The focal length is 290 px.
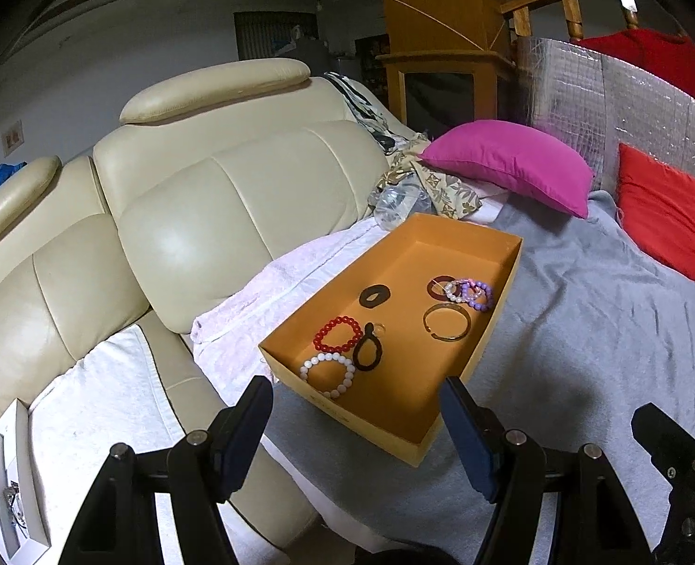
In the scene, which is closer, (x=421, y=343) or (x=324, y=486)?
(x=324, y=486)

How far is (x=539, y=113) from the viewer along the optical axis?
2.426 ft

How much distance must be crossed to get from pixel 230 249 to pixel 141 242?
17.1 cm

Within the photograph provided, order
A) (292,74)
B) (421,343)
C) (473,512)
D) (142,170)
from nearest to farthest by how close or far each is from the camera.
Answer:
1. (473,512)
2. (421,343)
3. (142,170)
4. (292,74)

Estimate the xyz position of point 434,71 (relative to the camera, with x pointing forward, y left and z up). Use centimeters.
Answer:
(75.4, -28.6, 72.4)

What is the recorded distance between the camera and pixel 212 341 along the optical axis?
42.5 centimetres

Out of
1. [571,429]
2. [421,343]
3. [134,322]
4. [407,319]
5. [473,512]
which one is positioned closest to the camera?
[473,512]

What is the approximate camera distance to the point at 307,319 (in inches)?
13.73

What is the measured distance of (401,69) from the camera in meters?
0.821

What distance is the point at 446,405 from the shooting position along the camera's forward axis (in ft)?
0.324

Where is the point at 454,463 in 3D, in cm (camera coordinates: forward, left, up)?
(21.2, -9.8, -16.3)

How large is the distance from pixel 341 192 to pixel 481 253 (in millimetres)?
323

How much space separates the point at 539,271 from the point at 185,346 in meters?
0.631

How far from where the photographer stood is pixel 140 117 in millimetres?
415

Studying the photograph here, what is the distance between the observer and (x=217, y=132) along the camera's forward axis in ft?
1.721

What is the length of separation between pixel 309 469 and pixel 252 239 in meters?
0.382

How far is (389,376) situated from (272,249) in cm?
32.2

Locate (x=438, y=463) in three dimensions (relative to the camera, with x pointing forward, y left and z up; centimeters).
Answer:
(21.7, -8.4, -16.5)

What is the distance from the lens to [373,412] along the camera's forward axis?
10.58 inches

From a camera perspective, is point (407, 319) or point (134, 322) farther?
point (134, 322)

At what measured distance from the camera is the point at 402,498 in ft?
0.653

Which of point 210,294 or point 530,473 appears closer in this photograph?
point 530,473

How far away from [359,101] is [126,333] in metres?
0.889
